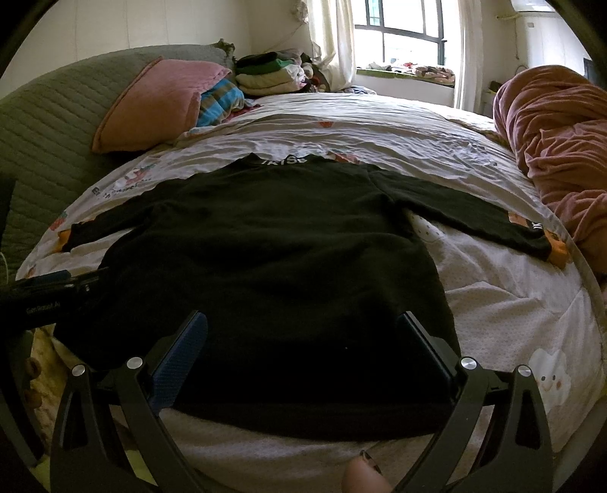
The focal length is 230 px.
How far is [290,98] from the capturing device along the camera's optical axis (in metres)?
1.332

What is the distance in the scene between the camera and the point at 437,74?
5.938 feet

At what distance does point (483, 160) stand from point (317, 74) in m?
2.148

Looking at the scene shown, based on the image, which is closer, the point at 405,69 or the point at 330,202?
the point at 330,202

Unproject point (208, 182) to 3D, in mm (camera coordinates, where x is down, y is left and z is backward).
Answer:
(-127, 177, -407)

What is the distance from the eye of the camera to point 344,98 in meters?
1.234

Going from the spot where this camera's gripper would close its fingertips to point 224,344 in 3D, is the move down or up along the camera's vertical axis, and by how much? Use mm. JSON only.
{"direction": "down", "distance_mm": 38}

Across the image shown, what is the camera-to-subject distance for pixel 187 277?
0.222 meters

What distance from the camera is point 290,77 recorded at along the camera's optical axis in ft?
4.789

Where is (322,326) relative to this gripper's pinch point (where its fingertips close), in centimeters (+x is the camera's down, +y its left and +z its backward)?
(2.2, -1.5, -4.0)

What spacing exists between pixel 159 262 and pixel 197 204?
0.485 feet

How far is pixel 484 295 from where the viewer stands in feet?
0.584

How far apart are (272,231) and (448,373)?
0.240m

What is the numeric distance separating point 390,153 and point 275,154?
0.264 m

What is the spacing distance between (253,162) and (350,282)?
1.181 feet

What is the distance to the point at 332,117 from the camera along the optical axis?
792 millimetres

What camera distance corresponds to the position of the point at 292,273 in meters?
0.216

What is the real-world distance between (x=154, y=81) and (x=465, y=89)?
2.941 meters

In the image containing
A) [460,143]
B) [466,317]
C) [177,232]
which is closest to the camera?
[466,317]

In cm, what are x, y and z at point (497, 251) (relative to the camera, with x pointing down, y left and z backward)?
(0.3, -25.2, -22.0)

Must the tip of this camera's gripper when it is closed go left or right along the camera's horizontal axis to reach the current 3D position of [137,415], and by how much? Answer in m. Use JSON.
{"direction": "left", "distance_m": 0.046}

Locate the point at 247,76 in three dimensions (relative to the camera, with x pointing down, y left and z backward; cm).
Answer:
(-139.9, 43.0, -146.6)

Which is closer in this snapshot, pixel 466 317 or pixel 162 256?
pixel 466 317

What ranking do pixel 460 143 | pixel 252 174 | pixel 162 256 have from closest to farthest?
pixel 162 256 → pixel 252 174 → pixel 460 143

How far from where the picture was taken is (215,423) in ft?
0.412

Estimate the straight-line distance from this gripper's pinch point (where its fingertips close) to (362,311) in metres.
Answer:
0.064

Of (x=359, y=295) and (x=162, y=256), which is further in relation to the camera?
(x=162, y=256)
